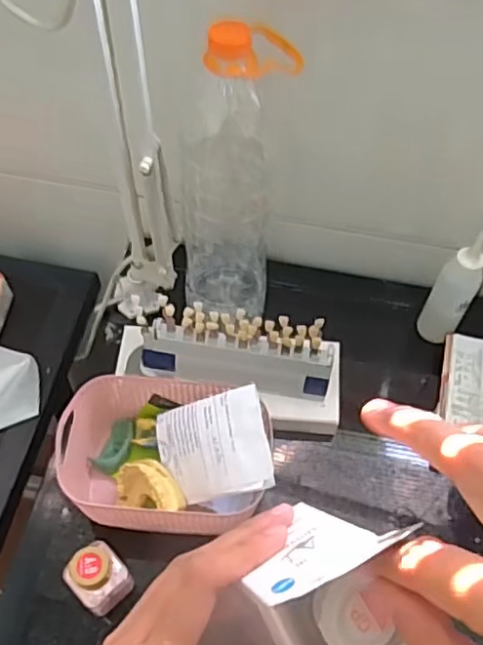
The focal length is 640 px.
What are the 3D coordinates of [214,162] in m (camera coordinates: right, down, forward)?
(-0.022, -0.127, 0.521)

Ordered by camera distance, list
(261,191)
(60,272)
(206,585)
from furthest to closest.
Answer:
(60,272) → (261,191) → (206,585)

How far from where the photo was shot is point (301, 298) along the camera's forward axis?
784 mm

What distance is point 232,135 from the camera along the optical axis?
49.3 cm

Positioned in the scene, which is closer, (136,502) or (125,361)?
(136,502)

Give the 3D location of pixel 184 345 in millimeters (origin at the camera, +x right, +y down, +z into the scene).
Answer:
(-53, 22, 603)

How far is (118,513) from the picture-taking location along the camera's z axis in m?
0.526

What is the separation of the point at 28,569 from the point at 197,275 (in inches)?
12.99

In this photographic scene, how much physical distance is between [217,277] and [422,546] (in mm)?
555

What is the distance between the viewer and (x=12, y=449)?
683 millimetres

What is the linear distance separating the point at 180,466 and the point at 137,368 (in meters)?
0.124

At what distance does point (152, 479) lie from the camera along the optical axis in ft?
1.775

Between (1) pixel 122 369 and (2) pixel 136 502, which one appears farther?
(1) pixel 122 369

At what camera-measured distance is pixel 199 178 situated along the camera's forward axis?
54.7cm

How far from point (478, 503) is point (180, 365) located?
44.4cm

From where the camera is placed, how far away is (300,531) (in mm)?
281

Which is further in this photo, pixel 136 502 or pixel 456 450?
pixel 136 502

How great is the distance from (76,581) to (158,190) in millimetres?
323

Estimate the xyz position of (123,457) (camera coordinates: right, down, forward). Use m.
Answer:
(-0.109, 0.125, 0.590)

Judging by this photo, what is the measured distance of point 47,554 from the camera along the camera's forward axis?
21.83 inches

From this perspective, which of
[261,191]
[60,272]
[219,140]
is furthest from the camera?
[60,272]

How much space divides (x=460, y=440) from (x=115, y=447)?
1.459 feet

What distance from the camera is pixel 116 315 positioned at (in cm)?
71.7
